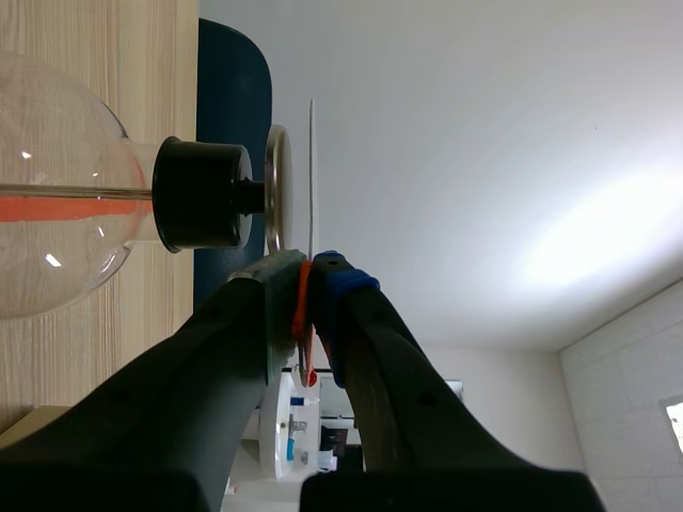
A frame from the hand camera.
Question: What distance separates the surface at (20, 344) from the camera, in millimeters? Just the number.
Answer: 236

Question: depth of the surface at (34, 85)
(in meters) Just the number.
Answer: 0.128

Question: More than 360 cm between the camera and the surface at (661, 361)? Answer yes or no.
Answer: no

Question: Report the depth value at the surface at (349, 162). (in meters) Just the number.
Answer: 1.279

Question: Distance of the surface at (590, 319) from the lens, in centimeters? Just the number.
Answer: 217.6

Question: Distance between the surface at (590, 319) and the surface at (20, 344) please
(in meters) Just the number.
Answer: 2.449

